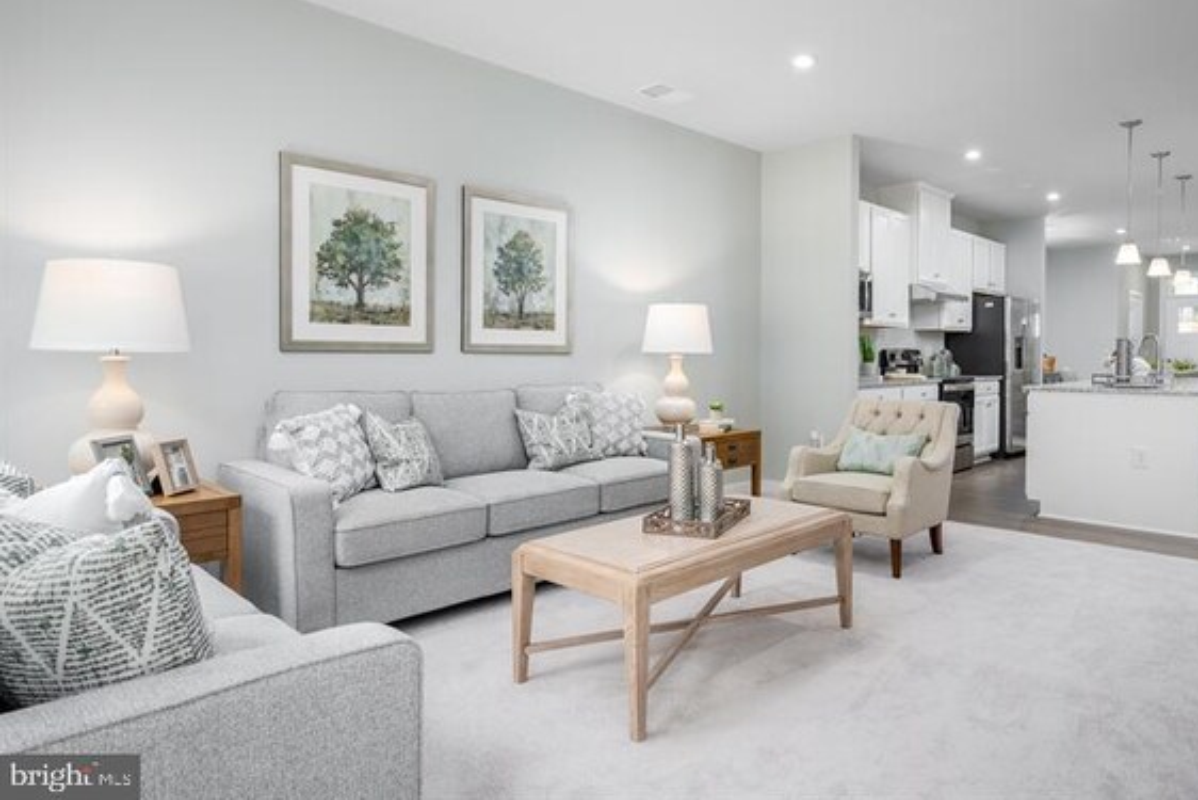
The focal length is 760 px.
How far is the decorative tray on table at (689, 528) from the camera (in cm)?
265.6
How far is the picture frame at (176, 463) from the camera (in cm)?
274.7
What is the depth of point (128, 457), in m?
2.65
